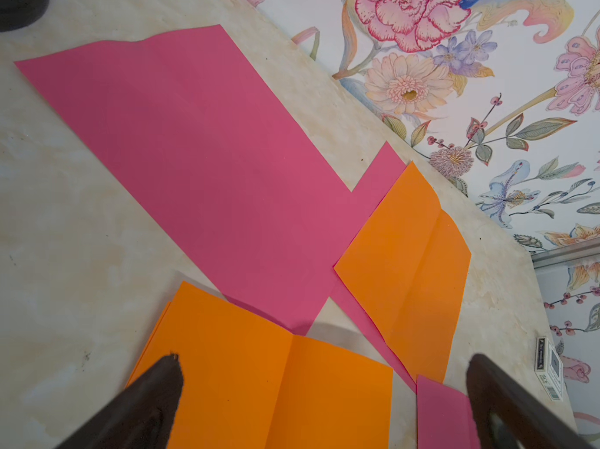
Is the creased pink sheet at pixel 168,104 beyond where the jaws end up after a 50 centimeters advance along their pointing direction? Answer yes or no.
no
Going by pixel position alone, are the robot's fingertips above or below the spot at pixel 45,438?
above
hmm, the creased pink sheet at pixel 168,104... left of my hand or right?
left
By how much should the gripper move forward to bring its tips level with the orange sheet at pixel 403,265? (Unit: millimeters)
268 millimeters
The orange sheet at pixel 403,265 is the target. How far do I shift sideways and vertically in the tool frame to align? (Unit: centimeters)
10.9 centimeters right and 16.4 centimeters down
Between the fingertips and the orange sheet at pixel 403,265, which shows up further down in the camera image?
the fingertips
